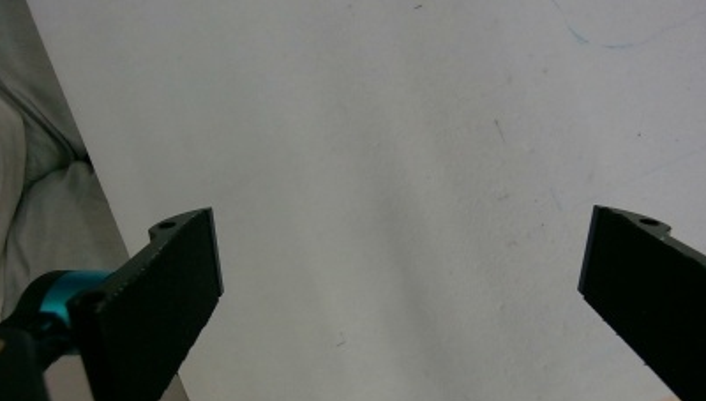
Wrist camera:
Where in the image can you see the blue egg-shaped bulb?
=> I don't see the blue egg-shaped bulb anywhere in the frame.
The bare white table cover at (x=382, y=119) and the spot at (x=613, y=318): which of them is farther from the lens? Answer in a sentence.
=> That's the bare white table cover at (x=382, y=119).
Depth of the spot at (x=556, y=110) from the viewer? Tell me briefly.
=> 0.224 m from the camera.
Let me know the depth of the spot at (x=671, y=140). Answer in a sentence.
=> It's about 0.220 m away.
